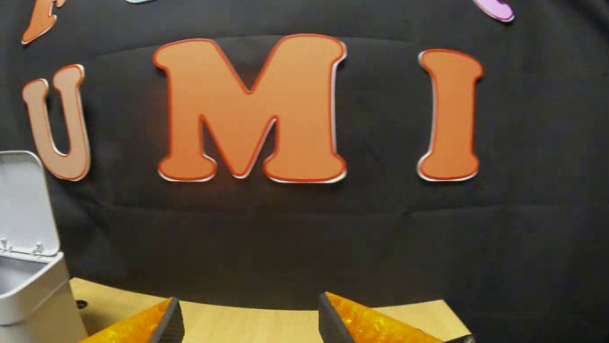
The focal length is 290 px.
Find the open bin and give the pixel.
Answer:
(2, 298)

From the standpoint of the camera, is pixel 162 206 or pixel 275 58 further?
pixel 162 206

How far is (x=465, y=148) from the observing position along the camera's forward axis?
20.76 inches

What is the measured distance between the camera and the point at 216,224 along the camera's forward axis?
553 millimetres

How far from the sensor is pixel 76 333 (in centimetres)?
27.0

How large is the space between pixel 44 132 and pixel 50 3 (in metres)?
0.470

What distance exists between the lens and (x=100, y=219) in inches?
21.65

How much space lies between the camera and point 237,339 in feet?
1.609

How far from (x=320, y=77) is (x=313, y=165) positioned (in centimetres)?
18.3

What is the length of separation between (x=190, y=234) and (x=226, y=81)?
0.368 metres

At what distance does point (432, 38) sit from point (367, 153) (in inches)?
12.26

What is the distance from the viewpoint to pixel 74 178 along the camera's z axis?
0.520 m

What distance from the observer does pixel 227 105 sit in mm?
496

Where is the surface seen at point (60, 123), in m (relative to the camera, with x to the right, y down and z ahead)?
(-0.577, -0.142, 0.490)

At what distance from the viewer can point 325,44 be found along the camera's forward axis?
1.574 ft

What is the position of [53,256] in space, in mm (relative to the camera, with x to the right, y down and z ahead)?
(-367, 149, 283)

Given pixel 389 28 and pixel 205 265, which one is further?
pixel 205 265
